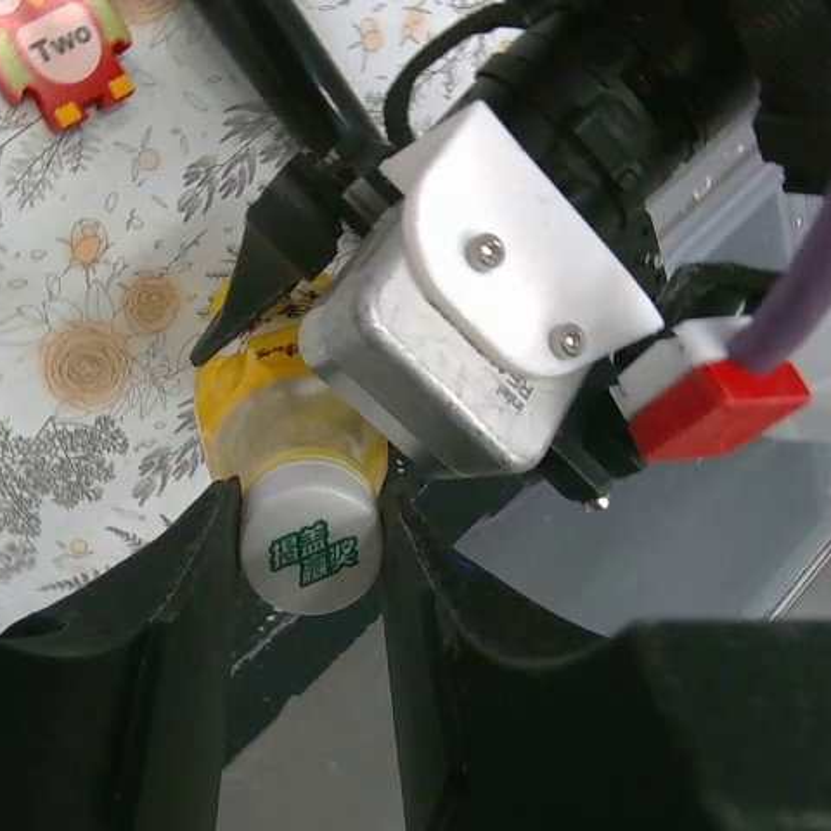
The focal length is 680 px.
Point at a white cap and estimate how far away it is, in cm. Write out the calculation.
Location: (310, 532)
Edges: (310, 461), (310, 613)
Span in pixels = 613 - 461 = 152 px
Real span ~ 3.1 cm
Distance = focal length * real span / span in pixels = 680 * 3.1 / 152 = 13.9 cm
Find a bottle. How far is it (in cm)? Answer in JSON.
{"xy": [307, 457], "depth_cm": 14.1}
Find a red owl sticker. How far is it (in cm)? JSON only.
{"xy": [52, 51], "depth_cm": 26.0}
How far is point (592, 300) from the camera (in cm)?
10.9
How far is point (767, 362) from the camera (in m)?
0.092
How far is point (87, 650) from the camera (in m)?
0.060
